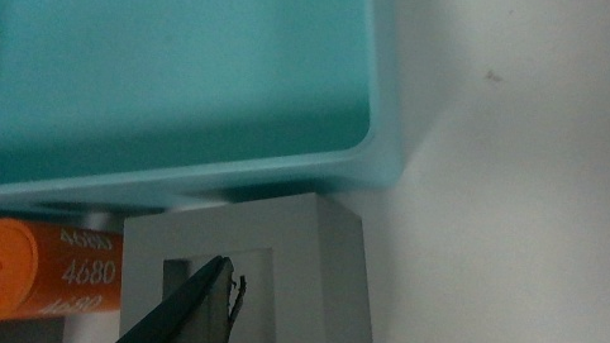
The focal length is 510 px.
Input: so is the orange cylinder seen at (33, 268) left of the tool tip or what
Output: yep
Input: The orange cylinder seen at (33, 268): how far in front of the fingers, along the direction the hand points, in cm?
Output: ~9.1 centimeters
